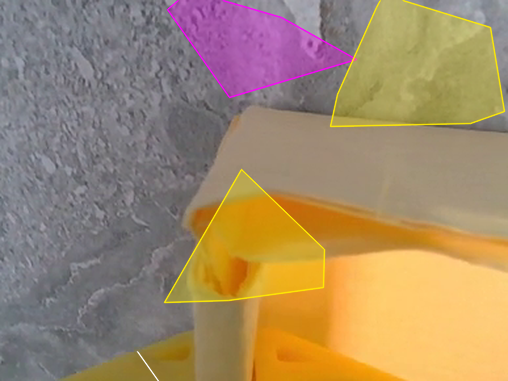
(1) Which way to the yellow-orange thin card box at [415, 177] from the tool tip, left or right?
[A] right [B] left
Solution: A
